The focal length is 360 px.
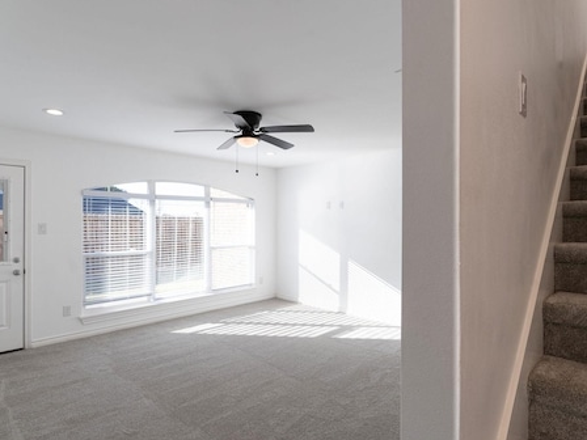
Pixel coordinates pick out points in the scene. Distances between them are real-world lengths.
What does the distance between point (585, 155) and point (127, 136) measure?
443 centimetres

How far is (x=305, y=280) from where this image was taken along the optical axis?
21.1 ft

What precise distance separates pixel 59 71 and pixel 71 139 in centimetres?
221

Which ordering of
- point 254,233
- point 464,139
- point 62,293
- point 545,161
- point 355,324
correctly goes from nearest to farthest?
point 464,139 < point 545,161 < point 62,293 < point 355,324 < point 254,233

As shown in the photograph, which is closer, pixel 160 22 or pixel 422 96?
pixel 422 96

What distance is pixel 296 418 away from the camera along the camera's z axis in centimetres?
258

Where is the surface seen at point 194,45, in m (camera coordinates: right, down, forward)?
(-0.59, -1.05, 2.21)

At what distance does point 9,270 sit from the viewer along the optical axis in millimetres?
4039

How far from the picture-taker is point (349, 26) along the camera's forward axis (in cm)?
200

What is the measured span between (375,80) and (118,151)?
3675mm

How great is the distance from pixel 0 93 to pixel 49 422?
260 centimetres

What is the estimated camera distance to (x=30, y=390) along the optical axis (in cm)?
303

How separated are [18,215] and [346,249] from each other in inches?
170

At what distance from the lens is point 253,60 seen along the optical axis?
2.42 metres

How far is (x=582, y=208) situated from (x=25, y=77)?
139 inches

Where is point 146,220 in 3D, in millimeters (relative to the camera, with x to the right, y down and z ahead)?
(-2151, 16, 5310)

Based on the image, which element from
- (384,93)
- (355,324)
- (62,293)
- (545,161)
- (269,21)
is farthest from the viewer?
(355,324)

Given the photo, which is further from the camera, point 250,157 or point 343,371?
point 250,157

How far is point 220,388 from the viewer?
10.1 feet

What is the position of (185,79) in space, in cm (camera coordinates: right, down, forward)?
(-80, -104, 271)

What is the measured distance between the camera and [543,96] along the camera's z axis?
4.72 feet

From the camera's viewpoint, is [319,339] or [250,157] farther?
[250,157]

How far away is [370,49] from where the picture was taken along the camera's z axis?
2.25m
